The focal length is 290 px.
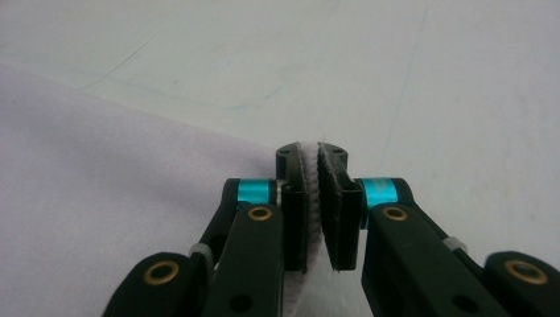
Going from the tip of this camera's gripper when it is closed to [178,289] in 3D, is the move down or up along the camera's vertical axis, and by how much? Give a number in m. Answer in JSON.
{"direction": "down", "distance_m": 0.017}

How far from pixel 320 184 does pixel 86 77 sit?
21.5 centimetres

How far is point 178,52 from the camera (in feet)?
0.73

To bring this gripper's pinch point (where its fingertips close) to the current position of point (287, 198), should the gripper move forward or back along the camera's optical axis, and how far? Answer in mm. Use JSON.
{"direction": "back", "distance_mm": 33}

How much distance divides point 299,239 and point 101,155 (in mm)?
141

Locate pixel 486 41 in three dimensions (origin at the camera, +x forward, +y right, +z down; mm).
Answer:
(191, 139, -78)

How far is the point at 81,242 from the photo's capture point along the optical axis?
0.437 feet

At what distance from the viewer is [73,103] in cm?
19.9

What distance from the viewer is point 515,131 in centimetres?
14.5

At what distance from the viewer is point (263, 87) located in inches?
7.34

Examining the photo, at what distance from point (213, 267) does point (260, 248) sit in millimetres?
14

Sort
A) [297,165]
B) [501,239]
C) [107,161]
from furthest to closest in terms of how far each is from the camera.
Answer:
[107,161] > [501,239] > [297,165]

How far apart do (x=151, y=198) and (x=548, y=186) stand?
0.603 ft

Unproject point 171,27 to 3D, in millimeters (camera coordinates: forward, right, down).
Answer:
(252, -96, -115)

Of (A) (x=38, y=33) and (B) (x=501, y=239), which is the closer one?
(B) (x=501, y=239)

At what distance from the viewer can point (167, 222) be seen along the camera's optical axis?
135 millimetres

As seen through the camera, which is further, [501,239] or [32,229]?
[32,229]

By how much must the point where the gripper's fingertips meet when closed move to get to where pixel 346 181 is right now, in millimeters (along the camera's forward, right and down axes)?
(-31, 10, 0)

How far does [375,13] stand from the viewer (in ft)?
0.75

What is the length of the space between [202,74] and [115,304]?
17.8 cm

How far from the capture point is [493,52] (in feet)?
0.60

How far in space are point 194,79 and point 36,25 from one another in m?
0.22

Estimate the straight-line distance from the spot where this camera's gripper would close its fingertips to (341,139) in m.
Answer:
0.05

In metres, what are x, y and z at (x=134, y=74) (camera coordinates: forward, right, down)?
(0.213, -0.108, -0.062)

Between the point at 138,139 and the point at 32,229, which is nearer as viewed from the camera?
the point at 32,229

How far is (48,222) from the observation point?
14.2 centimetres

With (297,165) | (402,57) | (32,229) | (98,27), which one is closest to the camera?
(297,165)
